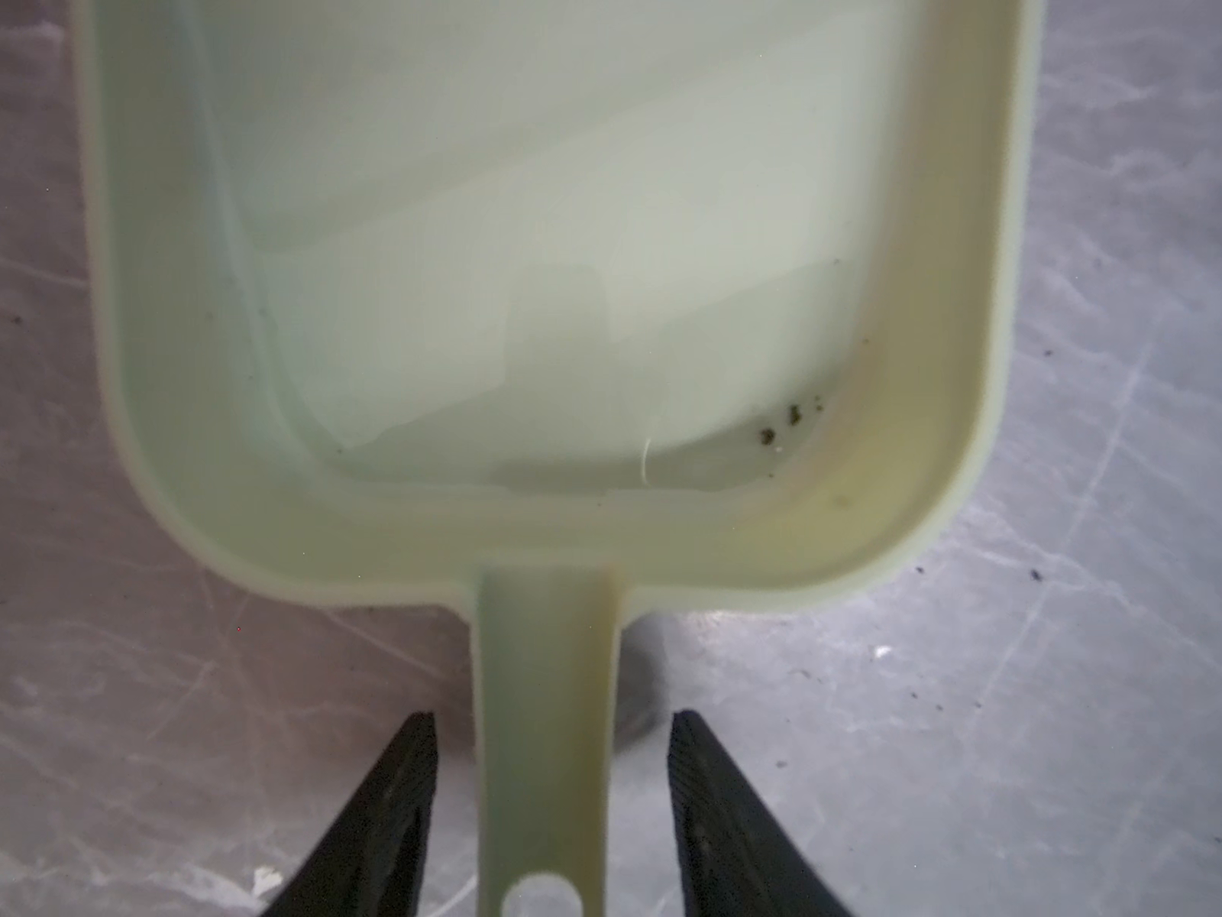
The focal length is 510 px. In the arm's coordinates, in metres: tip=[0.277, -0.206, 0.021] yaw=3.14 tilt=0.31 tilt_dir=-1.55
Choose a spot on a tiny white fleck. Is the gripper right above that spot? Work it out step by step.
Tiny white fleck: at (263, 880)
Spot straight below the gripper: (551, 746)
Gap right in the picture ≈ -0.062 m
Gap up in the picture ≈ -0.038 m
Picture right, in the arm's axes = (cos(yaw), sin(yaw)) = (cos(3.14), sin(3.14)) = (-1.000, 0.002)
Picture up, in the arm's axes = (-sin(yaw), cos(yaw)) = (-0.002, -1.000)
Move = gap right × picture right + gap up × picture up = -0.062 × (-1.000, 0.002) + (-0.038) × (-0.002, -1.000) = (0.062, 0.038) m
Goal = tip + move = (0.277, -0.206) + (0.062, 0.038) = (0.339, -0.168) m
Length of the move = √(0.062² + 0.038²) = 0.073 m
Lined up (within 0.02 m)? 0.073 ≥ 0.02, so no
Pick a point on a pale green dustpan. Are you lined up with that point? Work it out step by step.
Pale green dustpan: at (554, 291)
Spot straight below the gripper: (551, 746)
Gap right in the picture ≈ 0.001 m
Gap up in the picture ≈ 0.077 m
Picture right, in the arm's axes = (cos(yaw), sin(yaw)) = (cos(3.14), sin(3.14)) = (-1.000, 0.002)
Picture up, in the arm's axes = (-sin(yaw), cos(yaw)) = (-0.002, -1.000)
Move = gap right × picture right + gap up × picture up = 0.001 × (-1.000, 0.002) + 0.077 × (-0.002, -1.000) = (-0.001, -0.077) m
Goal = tip + move = (0.277, -0.206) + (-0.001, -0.077) = (0.276, -0.283) m
Length of the move = √((-0.001)² + (-0.077)²) = 0.077 m
Lined up (within 0.02 m)? 0.077 ≥ 0.02, so no
